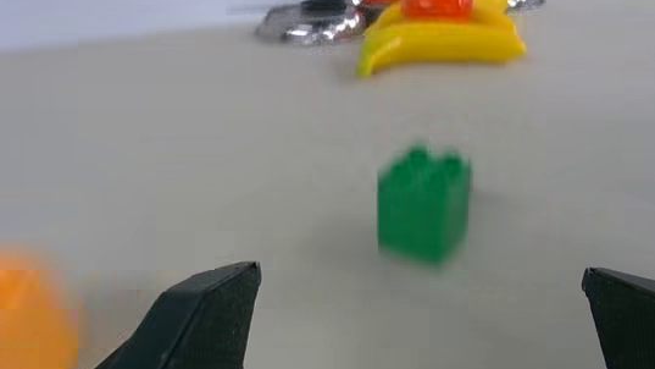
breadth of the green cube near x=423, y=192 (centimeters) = 4.0
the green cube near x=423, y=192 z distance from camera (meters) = 0.194
